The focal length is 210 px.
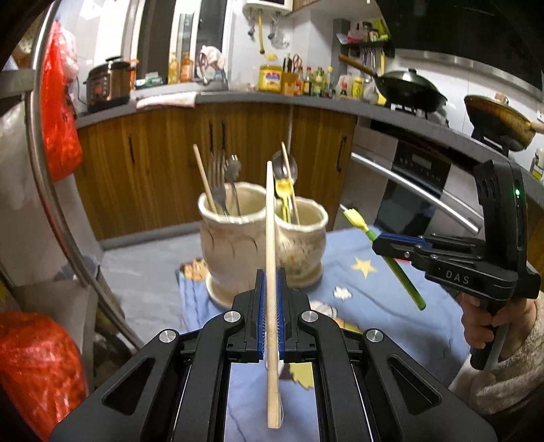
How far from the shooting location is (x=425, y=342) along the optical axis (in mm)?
219

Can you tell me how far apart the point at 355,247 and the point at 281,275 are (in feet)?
1.10

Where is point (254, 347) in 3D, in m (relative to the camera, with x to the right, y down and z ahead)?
(-0.006, 0.045, 0.067)

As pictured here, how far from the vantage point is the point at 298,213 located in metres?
0.31

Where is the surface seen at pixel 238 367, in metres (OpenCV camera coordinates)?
(-0.040, 0.169, 0.205)

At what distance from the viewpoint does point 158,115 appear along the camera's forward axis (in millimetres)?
759

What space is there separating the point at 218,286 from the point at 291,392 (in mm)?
172

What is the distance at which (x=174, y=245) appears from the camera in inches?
43.60

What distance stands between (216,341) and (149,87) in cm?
161.8

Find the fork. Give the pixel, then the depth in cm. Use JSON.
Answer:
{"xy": [405, 282], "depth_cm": 17.4}

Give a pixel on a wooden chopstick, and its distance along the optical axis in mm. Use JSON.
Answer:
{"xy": [270, 221], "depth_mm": 154}

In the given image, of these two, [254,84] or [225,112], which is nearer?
[225,112]

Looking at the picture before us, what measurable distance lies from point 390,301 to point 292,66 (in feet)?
5.06

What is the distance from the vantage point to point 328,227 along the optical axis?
0.95m

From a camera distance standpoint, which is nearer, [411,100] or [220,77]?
[411,100]

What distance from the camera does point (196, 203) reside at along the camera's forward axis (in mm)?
1102

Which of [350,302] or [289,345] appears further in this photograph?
[350,302]

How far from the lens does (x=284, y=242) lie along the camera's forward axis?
25.3cm

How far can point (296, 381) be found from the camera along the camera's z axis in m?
0.19
